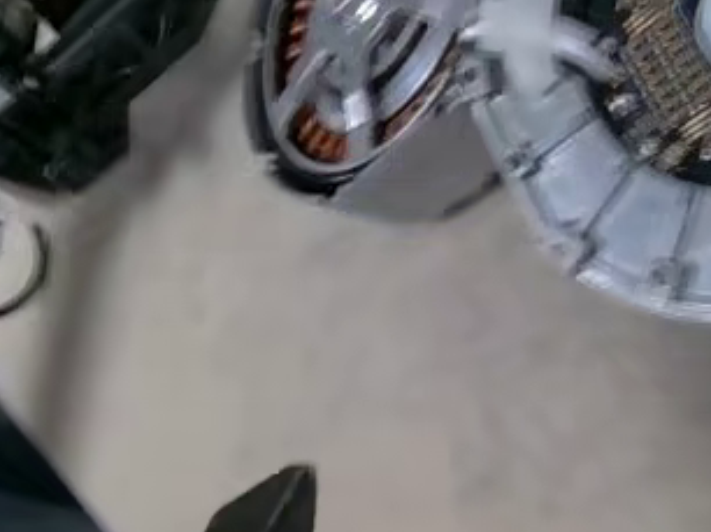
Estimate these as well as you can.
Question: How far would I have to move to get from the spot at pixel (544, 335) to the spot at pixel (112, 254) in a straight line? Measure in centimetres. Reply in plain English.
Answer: distance from the spot at pixel (544, 335) to the spot at pixel (112, 254) is roughly 21.9 cm

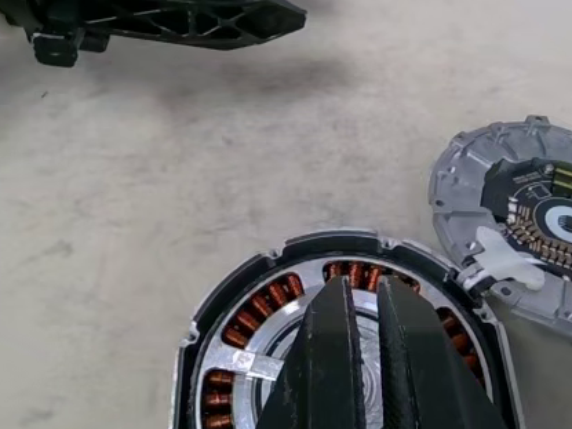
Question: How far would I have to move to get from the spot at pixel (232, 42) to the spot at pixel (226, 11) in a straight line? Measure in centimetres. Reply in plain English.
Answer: distance from the spot at pixel (232, 42) to the spot at pixel (226, 11) is roughly 1.7 cm

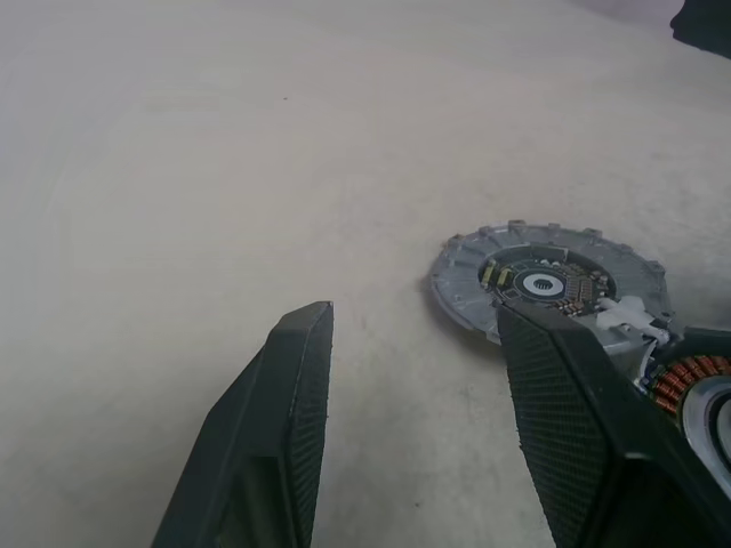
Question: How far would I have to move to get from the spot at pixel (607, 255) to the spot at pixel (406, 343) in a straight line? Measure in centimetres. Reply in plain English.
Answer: distance from the spot at pixel (607, 255) to the spot at pixel (406, 343) is roughly 9.1 cm

